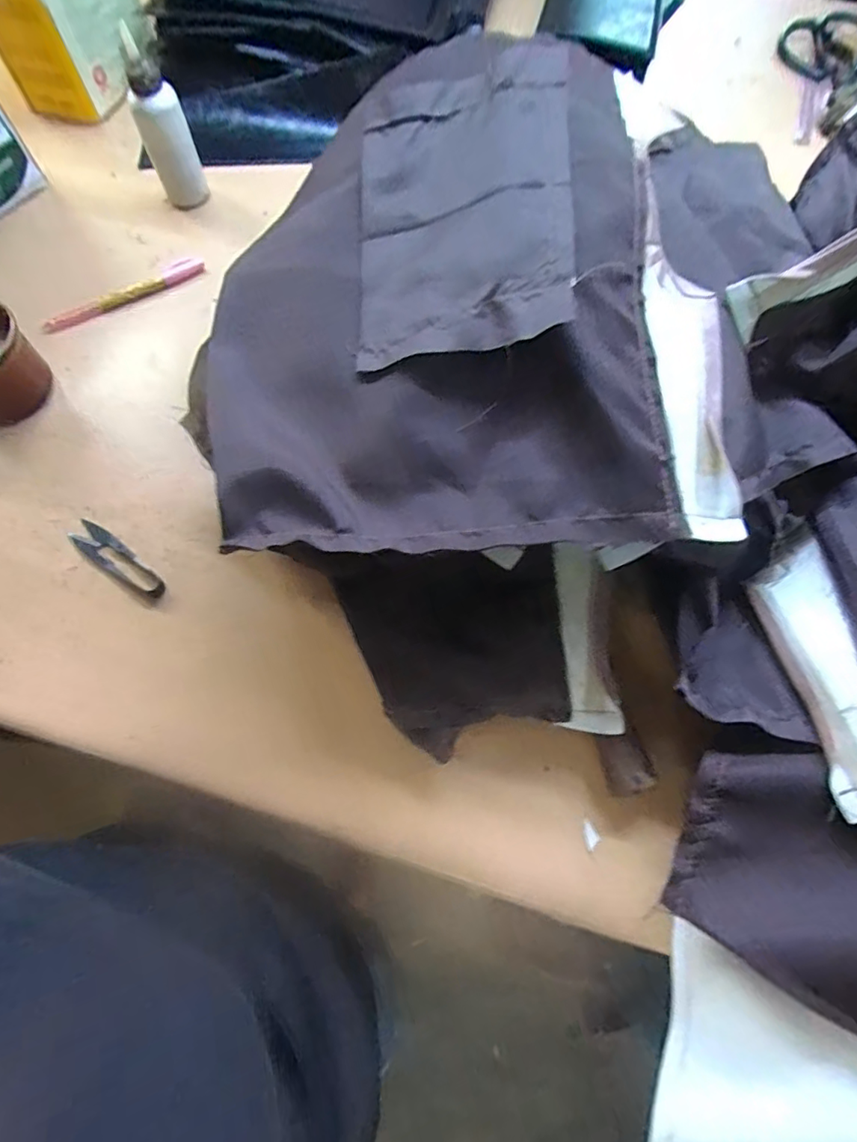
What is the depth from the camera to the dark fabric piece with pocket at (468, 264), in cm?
33.9
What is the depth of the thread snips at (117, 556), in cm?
43.0
